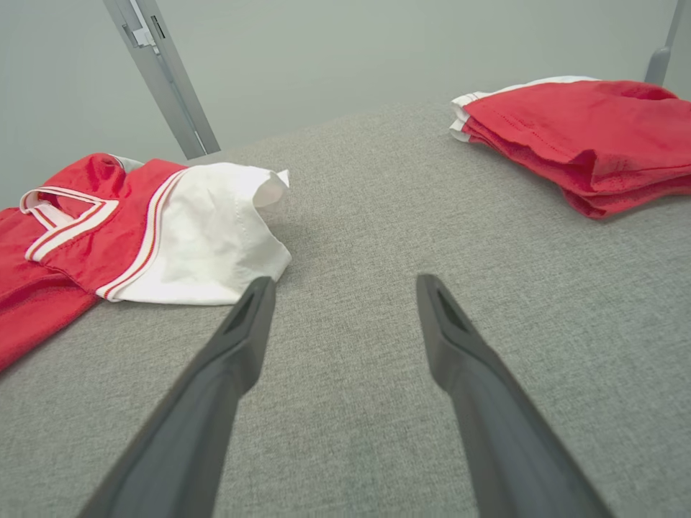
how far pixel 180,214 from pixel 139,396
Use inches. Format: JSON
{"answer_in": 4.3}
Would you say pixel 239,184 or pixel 170,39 is farther from the camera? Format: JSON
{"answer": "pixel 170,39"}
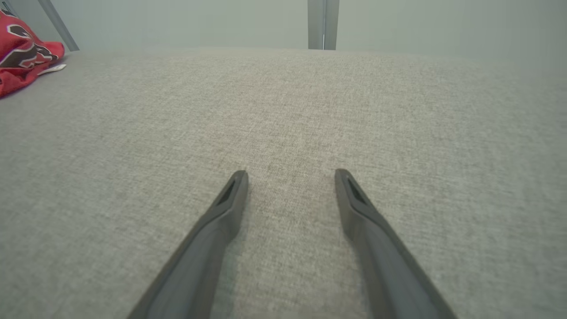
how far pixel 311,283 from pixel 345,76
Use inches. Format: JSON
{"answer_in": 6.6}
Would you say pixel 441,282 or pixel 126,121 is farther from the camera? Format: JSON
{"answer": "pixel 126,121"}
